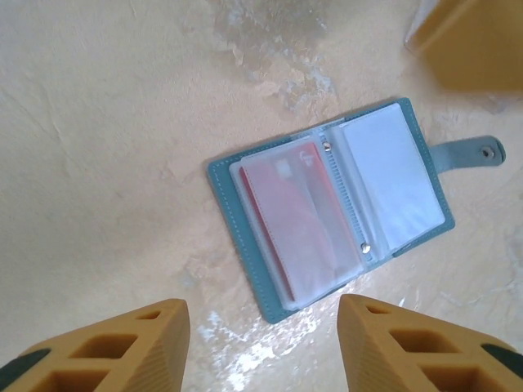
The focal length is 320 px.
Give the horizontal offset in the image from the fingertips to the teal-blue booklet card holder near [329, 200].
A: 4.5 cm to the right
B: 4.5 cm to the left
A
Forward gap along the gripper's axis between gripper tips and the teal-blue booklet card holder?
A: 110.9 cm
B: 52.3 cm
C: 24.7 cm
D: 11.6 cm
D
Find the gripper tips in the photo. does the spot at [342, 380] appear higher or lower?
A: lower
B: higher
A
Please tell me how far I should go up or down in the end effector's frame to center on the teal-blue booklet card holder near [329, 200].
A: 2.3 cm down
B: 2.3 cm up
A
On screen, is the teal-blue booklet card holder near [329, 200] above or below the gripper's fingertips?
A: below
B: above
B
